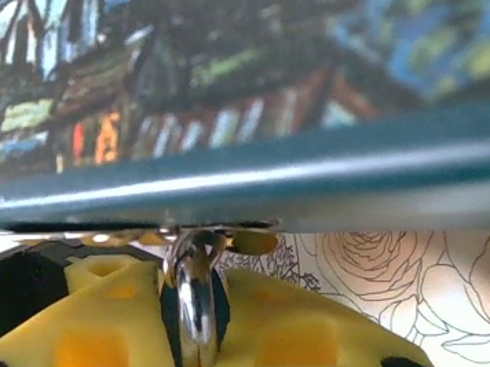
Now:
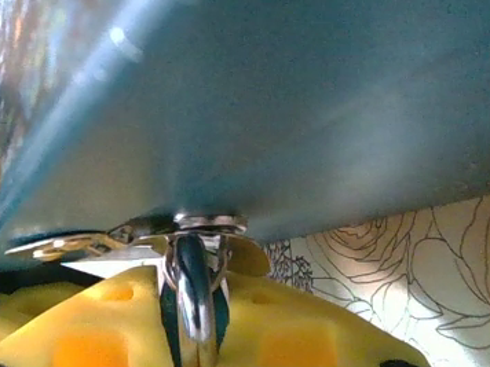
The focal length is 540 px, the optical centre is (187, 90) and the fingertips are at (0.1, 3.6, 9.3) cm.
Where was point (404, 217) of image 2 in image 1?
[417, 242]
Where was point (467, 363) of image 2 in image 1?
out of view
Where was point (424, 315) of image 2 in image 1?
[431, 332]
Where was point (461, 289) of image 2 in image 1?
[468, 309]
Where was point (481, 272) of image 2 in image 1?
[487, 297]
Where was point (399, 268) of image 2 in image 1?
[410, 289]
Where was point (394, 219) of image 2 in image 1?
[407, 244]
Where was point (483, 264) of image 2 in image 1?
out of view
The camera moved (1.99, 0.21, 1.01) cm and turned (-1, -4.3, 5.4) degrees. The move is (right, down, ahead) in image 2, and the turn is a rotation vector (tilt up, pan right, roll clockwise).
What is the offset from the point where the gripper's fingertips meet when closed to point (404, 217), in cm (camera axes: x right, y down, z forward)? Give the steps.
Match in image 1: (417, 242)
Lens distortion: small
Corrected for the turn = (417, 242) rotated by (1, 4.3, -5.4) degrees = (479, 212)
Parallax in x = 479 - 404 = 75 px
Pixels from centre = 479 - 187 = 292 px
Depth = (focal length * move right - pixels from centre * move ahead) / parallax = (540 * 1.99 - 292 * 1.01) / 75 = (1074.6 - 294.92) / 75 = 779.68 / 75 = 10.4 cm
Right of the camera = (x - centre x) * depth / focal length = (404 - 187) * 10.4 / 540 = 4.2 cm
Down from the camera = (y - centre y) * depth / focal length = (217 - 90) * 10.4 / 540 = 2.4 cm
Offset = (right, down, depth) - fingertips = (4.2, 2.4, 10.4) - (0.1, 3.6, 9.3) = (4.1, -1.2, 1.1) cm
Between the fingers? maybe
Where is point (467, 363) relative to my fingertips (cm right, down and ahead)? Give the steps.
Match in image 1: out of view, so can't triangulate
Depth by eye ~ 8.7 cm
Right of the camera = (x - centre x) * depth / focal length = (467 - 187) * 8.7 / 540 = 4.5 cm
Down from the camera = (y - centre y) * depth / focal length = (363 - 90) * 8.7 / 540 = 4.4 cm
Offset = (right, down, depth) - fingertips = (4.5, 4.4, 8.7) - (0.1, 3.6, 9.3) = (4.4, 0.8, -0.6) cm
Between the fingers? maybe
